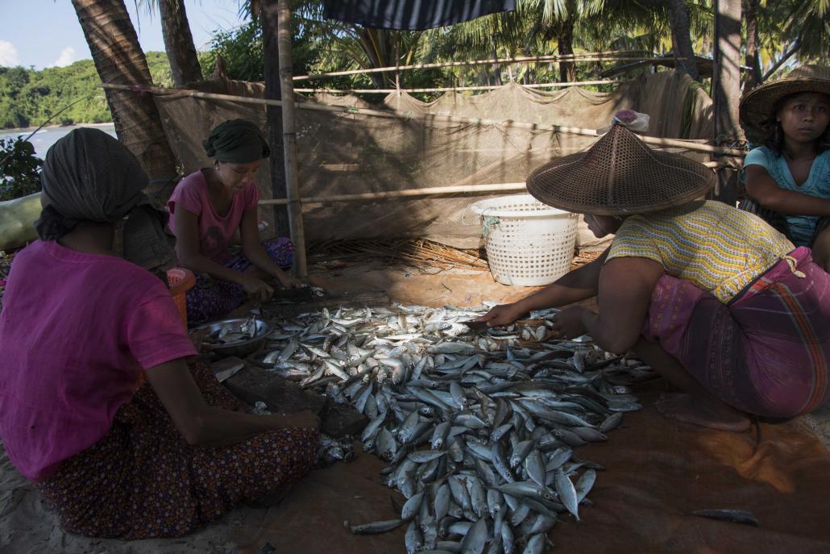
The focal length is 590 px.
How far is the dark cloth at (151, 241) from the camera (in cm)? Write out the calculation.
Edge pixels: (145, 198), (167, 283)
Physical span ~ 29.3 cm
Span in the image = sqrt((167 - 145)**2 + (283 - 198)**2) = 88 px
Depth = focal length * physical span / span in the image = 590 * 29.3 / 88 = 196.4 cm
